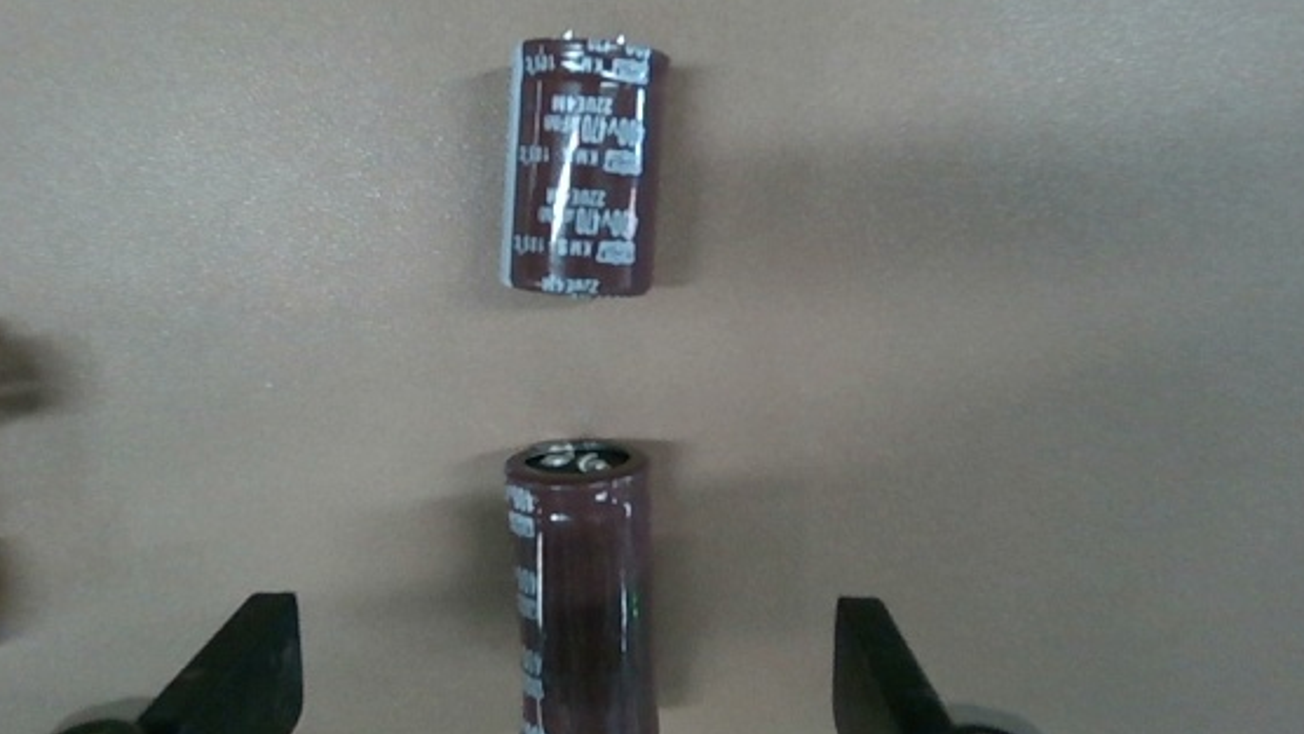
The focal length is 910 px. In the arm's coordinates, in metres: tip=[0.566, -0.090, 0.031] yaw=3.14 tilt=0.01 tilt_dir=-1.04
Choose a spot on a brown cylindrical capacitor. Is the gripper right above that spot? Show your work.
Brown cylindrical capacitor: at (578, 493)
Where the gripper would land: (570, 623)
Offset right in the picture ≈ 0.002 m
Offset up in the picture ≈ 0.026 m
Picture right, in the arm's axes = (cos(yaw), sin(yaw)) = (cos(3.14), sin(3.14)) = (-1.000, 0.002)
Picture up, in the arm's axes = (-sin(yaw), cos(yaw)) = (-0.002, -1.000)
Move = offset right × picture right + offset up × picture up = 0.002 × (-1.000, 0.002) + 0.026 × (-0.002, -1.000) = (-0.002, -0.026) m
Goal = tip + move = (0.566, -0.090) + (-0.002, -0.026) = (0.564, -0.116) m
Distance to move = √((-0.002)² + (-0.026)²) = 0.026 m
Lined up (within 0.02 m)? 0.026 ≥ 0.02, so no
